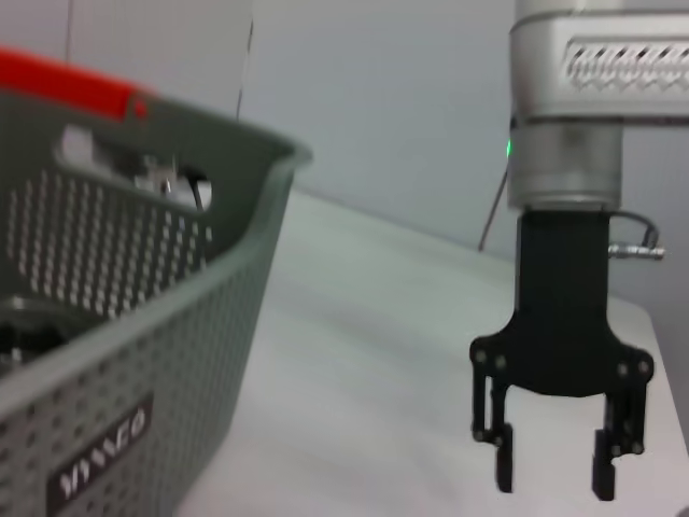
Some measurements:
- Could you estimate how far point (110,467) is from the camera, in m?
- I'd say 0.245 metres.
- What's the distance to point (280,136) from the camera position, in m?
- 0.368 metres, roughly.
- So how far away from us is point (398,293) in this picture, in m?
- Estimated at 0.674 metres.
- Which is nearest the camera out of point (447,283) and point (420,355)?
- That's point (420,355).
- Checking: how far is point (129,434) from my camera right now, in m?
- Close to 0.251 metres.
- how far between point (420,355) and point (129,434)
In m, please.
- That's roughly 0.347 metres.
